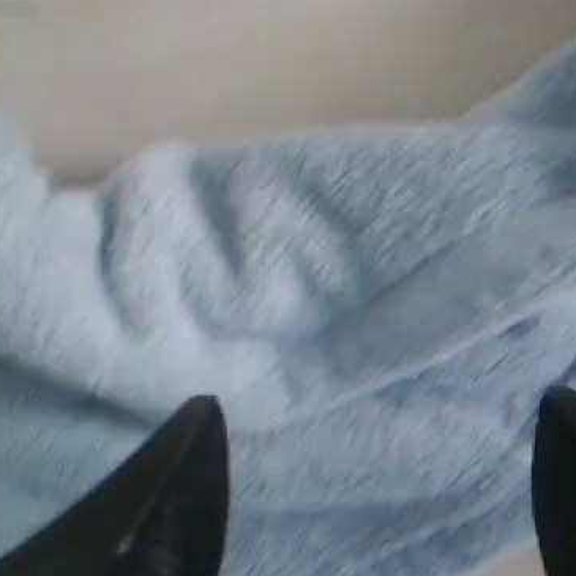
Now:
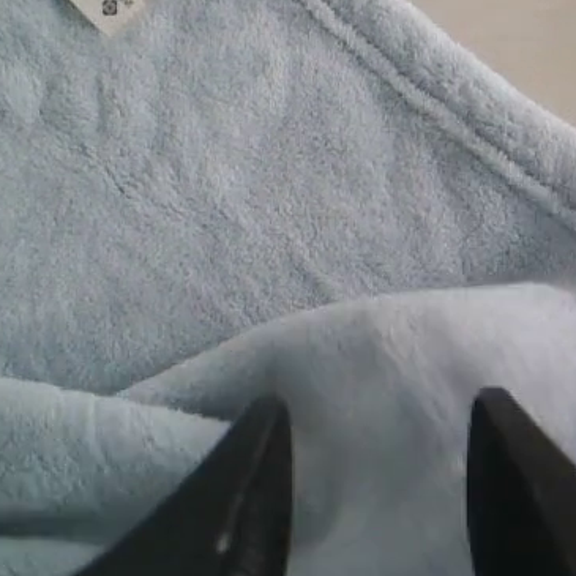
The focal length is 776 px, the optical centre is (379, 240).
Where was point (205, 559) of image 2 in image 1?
on the gripper
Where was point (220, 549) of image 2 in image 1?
on the gripper
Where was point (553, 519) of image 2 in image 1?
on the gripper
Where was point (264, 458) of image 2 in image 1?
on the gripper
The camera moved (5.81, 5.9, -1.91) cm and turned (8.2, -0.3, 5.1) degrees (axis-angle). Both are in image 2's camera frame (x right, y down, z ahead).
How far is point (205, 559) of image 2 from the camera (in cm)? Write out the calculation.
Match in image 1: it moves with the camera, so can't triangulate
Estimated depth: about 7.4 cm
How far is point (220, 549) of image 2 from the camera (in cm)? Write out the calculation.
Match in image 1: it moves with the camera, so can't triangulate
Estimated depth: about 7.6 cm
